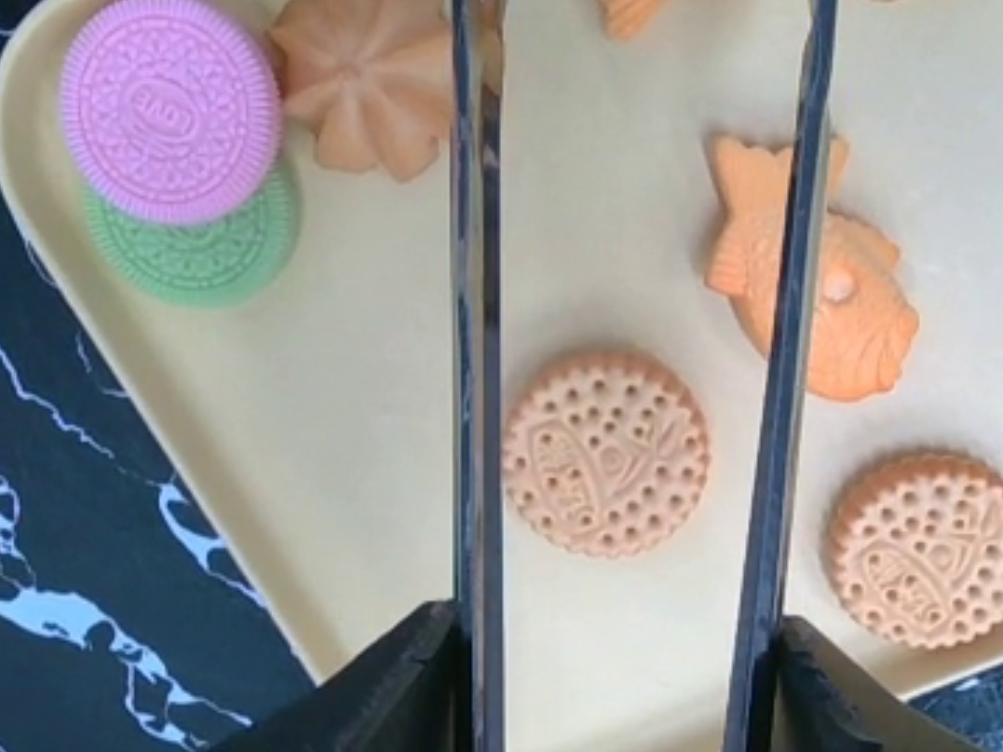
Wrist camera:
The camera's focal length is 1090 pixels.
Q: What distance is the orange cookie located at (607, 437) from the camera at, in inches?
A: 9.6 inches.
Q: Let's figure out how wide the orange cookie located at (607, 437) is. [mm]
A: 46 millimeters.
